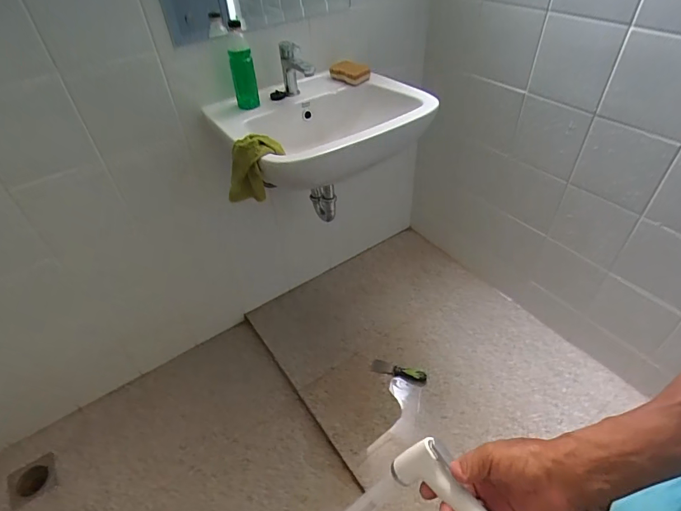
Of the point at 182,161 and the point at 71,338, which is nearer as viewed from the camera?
the point at 182,161

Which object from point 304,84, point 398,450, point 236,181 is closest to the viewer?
point 236,181

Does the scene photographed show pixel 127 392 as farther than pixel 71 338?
Yes

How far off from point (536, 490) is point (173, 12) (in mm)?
1027

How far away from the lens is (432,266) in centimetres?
166.5

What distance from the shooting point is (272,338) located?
4.733ft

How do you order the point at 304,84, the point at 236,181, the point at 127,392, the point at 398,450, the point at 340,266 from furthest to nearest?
the point at 340,266 > the point at 127,392 > the point at 398,450 > the point at 304,84 > the point at 236,181

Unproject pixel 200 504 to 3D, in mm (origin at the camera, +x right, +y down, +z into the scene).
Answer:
(-384, 682, 1100)

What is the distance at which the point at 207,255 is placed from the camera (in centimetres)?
134.9

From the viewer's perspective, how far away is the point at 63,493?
1143mm

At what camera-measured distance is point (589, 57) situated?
3.524ft

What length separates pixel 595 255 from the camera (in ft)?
3.845

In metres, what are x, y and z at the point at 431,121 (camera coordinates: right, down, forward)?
(0.223, -0.327, 0.982)

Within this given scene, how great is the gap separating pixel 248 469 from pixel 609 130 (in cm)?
133.2

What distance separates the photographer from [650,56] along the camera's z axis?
2.931 ft

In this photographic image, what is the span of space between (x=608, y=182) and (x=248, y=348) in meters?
1.225

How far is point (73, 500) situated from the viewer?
1126 mm

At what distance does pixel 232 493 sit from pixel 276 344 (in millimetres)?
469

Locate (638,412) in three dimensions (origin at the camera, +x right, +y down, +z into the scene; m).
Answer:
(0.275, 0.145, 0.371)

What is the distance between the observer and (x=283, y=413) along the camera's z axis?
1.277 m

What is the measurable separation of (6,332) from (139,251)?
0.401 metres

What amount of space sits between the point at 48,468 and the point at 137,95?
1112 millimetres
